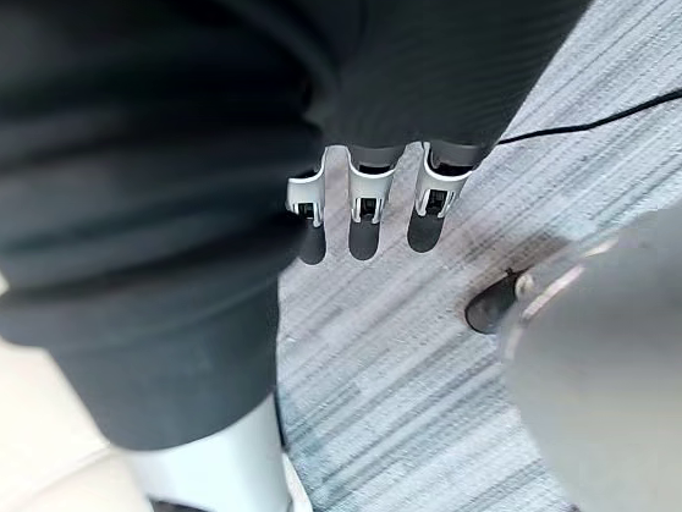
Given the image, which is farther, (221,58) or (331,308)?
(331,308)

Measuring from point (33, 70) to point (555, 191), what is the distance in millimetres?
585

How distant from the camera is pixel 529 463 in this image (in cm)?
50.9

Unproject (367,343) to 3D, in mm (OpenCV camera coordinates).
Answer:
(42, 142, 586)

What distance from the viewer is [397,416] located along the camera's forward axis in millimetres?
564

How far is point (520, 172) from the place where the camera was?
537mm

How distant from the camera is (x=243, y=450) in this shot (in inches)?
2.51

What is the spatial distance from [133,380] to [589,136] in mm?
616

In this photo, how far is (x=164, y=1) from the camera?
0.132 feet

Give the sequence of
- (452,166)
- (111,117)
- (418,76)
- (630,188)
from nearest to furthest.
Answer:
(111,117), (418,76), (452,166), (630,188)

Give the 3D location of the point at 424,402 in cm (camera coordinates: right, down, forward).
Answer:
(12.8, 22.5, 55.3)

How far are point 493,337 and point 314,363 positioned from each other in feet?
0.927

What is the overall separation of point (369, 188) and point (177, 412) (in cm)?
12.1

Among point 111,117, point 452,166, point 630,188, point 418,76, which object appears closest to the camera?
point 111,117

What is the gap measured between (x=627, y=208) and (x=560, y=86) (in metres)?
0.191

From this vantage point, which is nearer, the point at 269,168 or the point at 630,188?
the point at 269,168

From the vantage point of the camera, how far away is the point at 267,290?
0.062m

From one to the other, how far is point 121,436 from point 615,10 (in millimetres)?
717

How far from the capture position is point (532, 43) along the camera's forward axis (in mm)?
67

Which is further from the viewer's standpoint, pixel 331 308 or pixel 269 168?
pixel 331 308

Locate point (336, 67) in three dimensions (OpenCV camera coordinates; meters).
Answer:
(-0.001, -0.030, 0.062)

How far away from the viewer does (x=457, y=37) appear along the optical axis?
6.4 centimetres

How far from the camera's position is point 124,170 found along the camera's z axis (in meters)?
0.043
